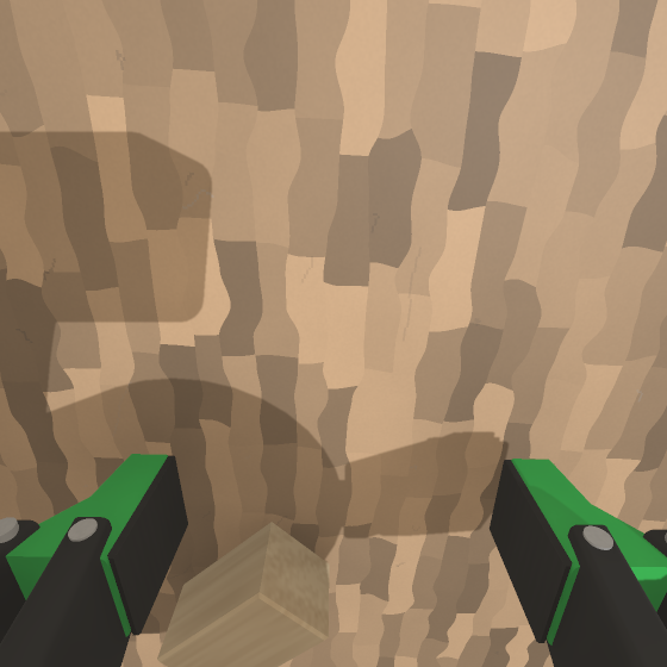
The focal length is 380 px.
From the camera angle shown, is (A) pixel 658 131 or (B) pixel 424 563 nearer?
(A) pixel 658 131

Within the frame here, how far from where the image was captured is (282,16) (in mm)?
71

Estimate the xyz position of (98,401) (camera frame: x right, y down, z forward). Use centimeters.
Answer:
(-6.3, 1.8, 10.3)

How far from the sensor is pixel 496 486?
0.378 feet

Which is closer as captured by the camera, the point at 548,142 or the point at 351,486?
the point at 548,142

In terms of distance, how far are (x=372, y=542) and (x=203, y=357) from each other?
0.267ft

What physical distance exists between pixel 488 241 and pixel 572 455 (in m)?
0.070

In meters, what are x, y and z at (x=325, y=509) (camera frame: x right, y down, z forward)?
(-0.002, 0.054, 0.119)

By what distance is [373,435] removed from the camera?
0.108m

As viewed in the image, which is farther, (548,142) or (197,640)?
(197,640)

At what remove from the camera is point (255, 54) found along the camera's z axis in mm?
73

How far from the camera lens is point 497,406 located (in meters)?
0.104

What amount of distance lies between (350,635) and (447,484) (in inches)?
3.11

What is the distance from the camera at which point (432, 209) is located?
0.084 metres

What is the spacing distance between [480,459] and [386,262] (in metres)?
0.065

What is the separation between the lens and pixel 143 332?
0.095 m

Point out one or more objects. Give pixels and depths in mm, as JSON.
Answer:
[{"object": "block", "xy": [251, 606], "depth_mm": 101}]

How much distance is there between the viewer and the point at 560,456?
0.364 ft
